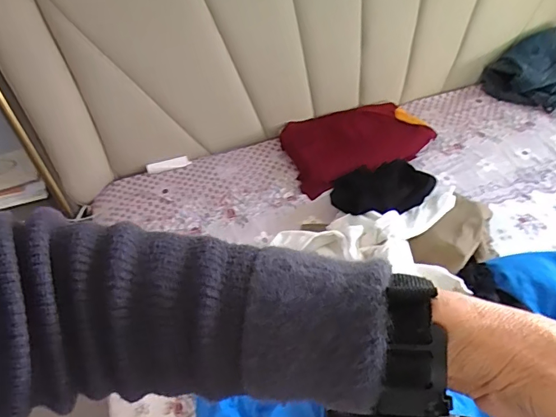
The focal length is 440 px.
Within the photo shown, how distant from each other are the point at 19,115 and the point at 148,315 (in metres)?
1.207

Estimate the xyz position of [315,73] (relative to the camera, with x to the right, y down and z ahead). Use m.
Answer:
(0.116, -0.421, 1.357)

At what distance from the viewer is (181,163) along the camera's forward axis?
1.385 metres

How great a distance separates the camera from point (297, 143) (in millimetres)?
1337

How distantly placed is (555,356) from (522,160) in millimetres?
1295

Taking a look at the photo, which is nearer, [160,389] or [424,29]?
[160,389]

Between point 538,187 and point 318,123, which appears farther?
point 318,123

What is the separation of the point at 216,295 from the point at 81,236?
0.230ft

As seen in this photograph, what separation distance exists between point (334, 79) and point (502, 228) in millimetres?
673

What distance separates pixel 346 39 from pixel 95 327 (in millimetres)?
1277

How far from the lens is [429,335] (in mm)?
188

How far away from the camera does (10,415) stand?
0.196 metres

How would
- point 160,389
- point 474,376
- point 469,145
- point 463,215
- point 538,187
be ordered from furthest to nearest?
point 469,145 → point 538,187 → point 463,215 → point 160,389 → point 474,376

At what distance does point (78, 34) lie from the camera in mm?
1166

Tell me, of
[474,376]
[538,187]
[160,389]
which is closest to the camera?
[474,376]

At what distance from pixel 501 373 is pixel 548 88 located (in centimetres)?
155.1

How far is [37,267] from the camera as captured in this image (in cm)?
19.4

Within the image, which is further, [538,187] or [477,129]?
[477,129]

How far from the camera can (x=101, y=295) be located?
19.8 cm

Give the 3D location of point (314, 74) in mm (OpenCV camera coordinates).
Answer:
(113, -416, 1354)

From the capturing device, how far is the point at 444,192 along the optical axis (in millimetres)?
1106

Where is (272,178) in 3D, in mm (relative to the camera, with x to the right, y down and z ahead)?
(-16, -90, 1302)

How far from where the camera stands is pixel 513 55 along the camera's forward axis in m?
1.505
